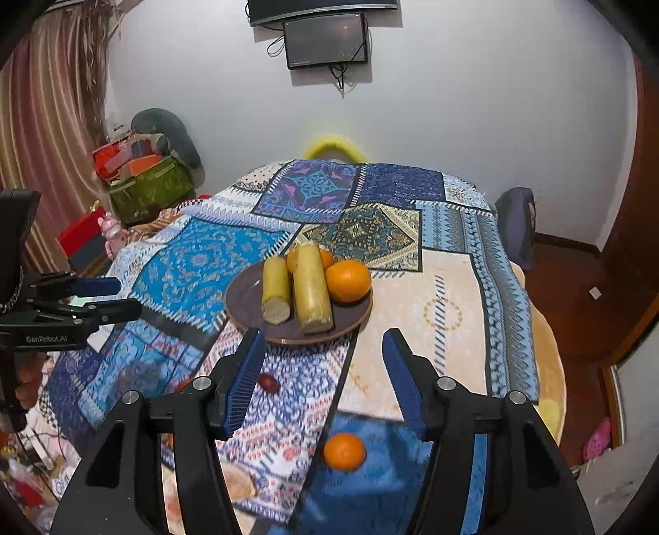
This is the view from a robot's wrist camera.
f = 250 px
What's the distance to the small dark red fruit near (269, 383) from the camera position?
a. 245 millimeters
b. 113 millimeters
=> a
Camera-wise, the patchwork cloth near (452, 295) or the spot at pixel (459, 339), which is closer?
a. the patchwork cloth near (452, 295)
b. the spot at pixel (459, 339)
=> b
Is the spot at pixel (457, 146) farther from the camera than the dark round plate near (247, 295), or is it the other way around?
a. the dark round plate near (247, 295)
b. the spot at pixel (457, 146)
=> b
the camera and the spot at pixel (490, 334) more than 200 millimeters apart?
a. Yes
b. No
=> a
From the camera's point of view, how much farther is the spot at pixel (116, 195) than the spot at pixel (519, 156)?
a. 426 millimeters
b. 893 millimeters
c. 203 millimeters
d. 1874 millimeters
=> c
